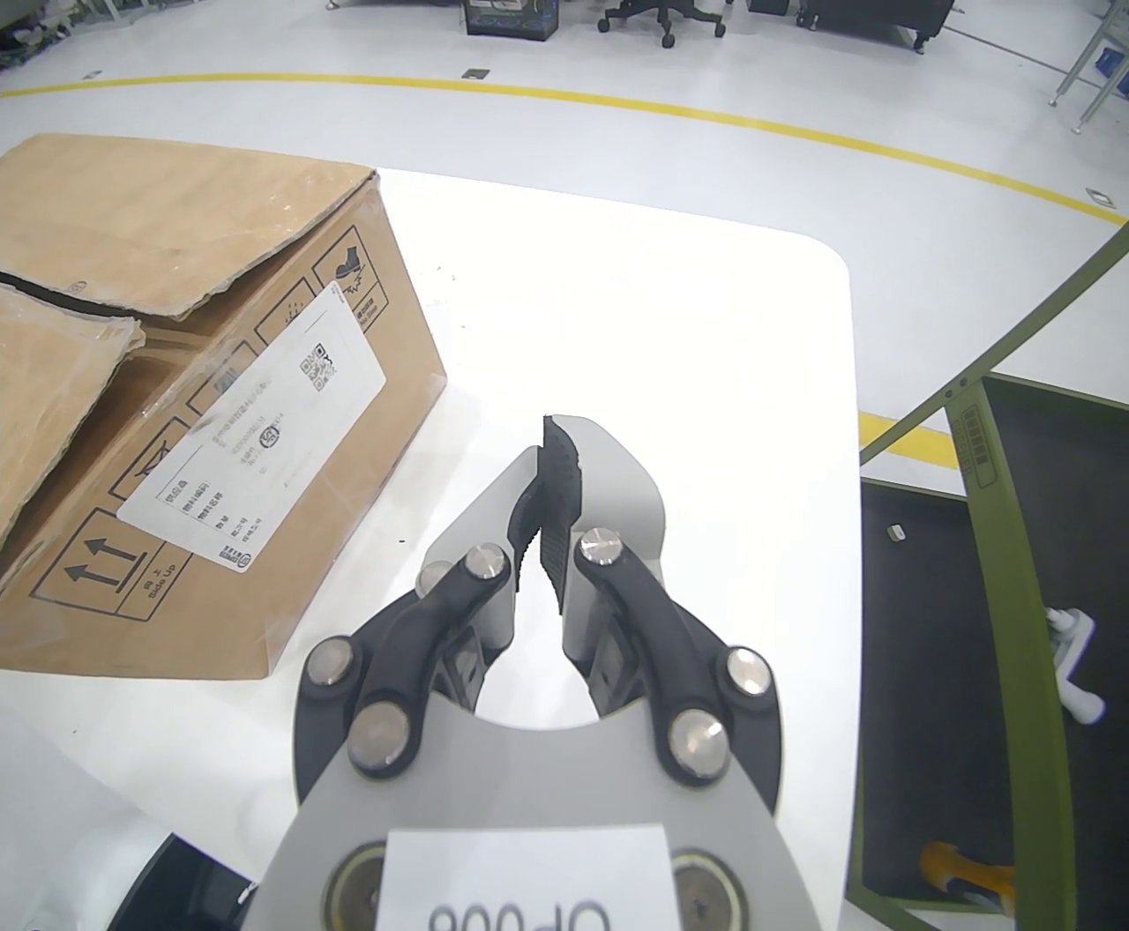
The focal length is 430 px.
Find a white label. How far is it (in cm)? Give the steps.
Location: (256, 425)
Endpoints: (177, 545), (361, 331)
Apparent size = √((361 - 177)² + (545 - 331)²) = 282 px
Physical size ≈ 12.5 cm
Depth = focal length × physical size / apparent size = 430 × 12.5 / 282 = 19.1 cm
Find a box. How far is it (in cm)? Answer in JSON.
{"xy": [178, 372], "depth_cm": 14.7}
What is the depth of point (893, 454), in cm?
99.1
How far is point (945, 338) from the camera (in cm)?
113.5
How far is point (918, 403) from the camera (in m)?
1.034
